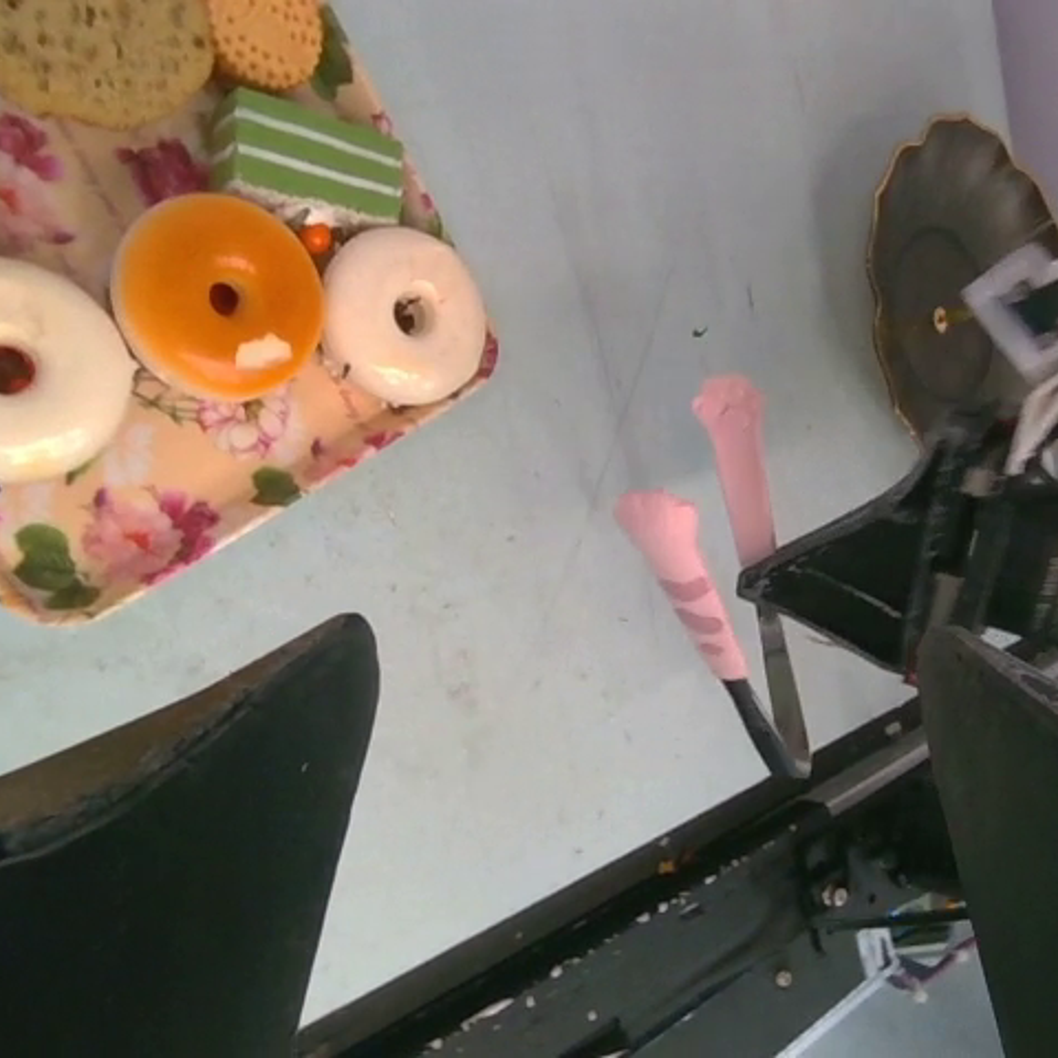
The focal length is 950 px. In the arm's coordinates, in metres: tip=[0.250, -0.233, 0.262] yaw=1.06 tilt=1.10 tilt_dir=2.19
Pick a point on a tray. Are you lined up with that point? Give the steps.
Tray: at (42, 600)
Going straight down, the gripper lands at: (190, 608)
Error right in the image ≈ -0.048 m
Error up in the image ≈ 0.003 m
Image right, in the arm's axes = (cos(yaw), sin(yaw)) = (cos(1.06), sin(1.06)) = (0.489, 0.872)
Image up, in the arm's axes = (-sin(yaw), cos(yaw)) = (-0.872, 0.489)
Move = error right × image right + error up × image up = -0.048 × (0.489, 0.872) + 0.003 × (-0.872, 0.489) = (-0.026, -0.040) m
Target = tip + move = (0.250, -0.233) + (-0.026, -0.040) = (0.224, -0.273) m
Distance to move = √((-0.026)² + (-0.040)²) = 0.048 m
Lined up (within 0.02 m)? 0.048 ≥ 0.02, so no
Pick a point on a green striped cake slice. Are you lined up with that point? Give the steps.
Green striped cake slice: at (303, 155)
Going straight down, the gripper lands at: (190, 608)
Error right in the image ≈ 0.026 m
Error up in the image ≈ 0.165 m
Image right, in the arm's axes = (cos(yaw), sin(yaw)) = (cos(1.06), sin(1.06)) = (0.489, 0.872)
Image up, in the arm's axes = (-sin(yaw), cos(yaw)) = (-0.872, 0.489)
Move = error right × image right + error up × image up = 0.026 × (0.489, 0.872) + 0.165 × (-0.872, 0.489) = (-0.131, 0.103) m
Target = tip + move = (0.250, -0.233) + (-0.131, 0.103) = (0.119, -0.130) m
Distance to move = √((-0.131)² + 0.103²) = 0.167 m
Lined up (within 0.02 m)? 0.167 ≥ 0.02, so no
